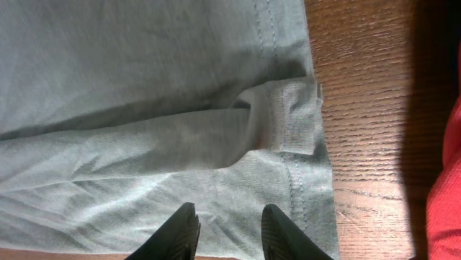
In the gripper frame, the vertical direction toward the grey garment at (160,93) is up.
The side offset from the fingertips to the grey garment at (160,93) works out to 1.4 in to the left.
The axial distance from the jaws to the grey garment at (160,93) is 2.0 in.
